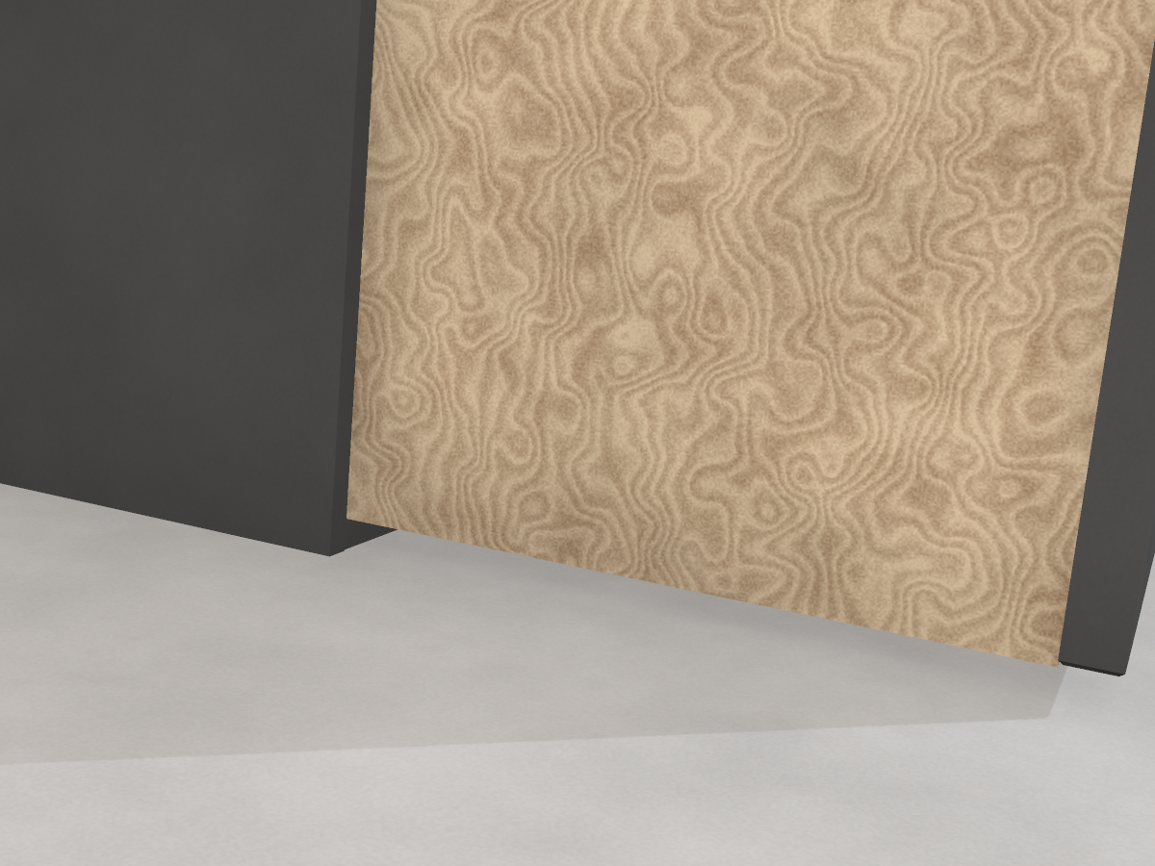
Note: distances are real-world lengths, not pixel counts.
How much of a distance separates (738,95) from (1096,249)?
2.90 inches

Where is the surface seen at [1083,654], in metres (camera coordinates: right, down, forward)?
(0.094, 0.041, 0.271)

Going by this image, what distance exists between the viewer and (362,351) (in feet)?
1.079

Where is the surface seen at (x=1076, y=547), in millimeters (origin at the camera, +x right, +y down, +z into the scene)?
(92, 21, 269)

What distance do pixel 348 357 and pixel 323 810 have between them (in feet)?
0.449

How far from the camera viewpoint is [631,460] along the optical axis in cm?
30.5

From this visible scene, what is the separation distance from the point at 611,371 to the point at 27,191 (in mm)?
152

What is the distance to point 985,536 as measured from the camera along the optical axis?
277 millimetres

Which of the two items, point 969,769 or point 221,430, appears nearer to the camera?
point 969,769

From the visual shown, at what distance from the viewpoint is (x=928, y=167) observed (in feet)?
0.894

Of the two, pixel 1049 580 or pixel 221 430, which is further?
pixel 221 430

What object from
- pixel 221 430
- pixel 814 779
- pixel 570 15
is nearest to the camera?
pixel 814 779

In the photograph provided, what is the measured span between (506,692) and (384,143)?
130 millimetres

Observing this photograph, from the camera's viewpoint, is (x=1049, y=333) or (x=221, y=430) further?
(x=221, y=430)

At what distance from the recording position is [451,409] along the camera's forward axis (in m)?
0.321

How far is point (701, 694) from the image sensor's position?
26.2 cm

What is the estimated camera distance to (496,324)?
0.314 m

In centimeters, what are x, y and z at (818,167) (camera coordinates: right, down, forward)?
(4.6, -5.1, 28.1)

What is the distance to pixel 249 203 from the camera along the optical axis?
0.322 meters

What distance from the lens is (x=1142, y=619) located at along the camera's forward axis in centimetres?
33.4

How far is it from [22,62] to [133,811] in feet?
0.696

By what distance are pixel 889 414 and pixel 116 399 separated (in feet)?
0.594

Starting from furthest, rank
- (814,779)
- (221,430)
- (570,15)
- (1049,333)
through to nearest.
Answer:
(221,430) > (570,15) > (1049,333) > (814,779)
